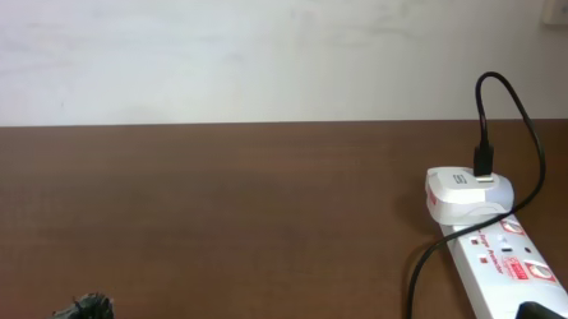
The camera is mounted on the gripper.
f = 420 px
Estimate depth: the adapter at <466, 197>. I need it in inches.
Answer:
13.3 in
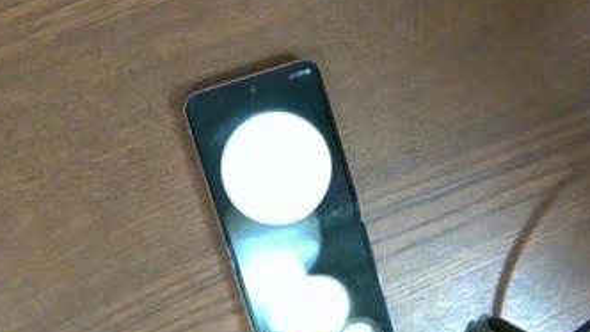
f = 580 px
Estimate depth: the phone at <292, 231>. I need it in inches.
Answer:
11.6 in
